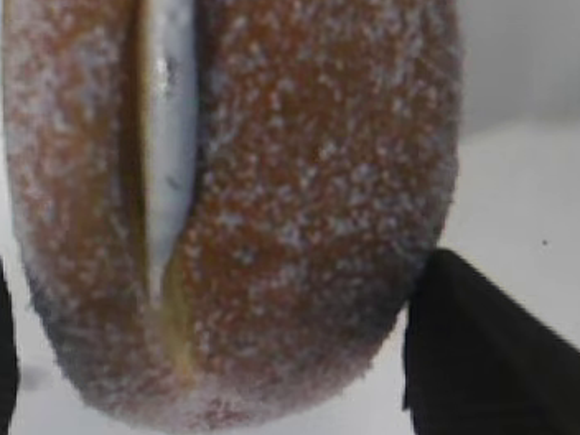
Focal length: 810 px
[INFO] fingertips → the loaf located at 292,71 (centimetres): 4.4
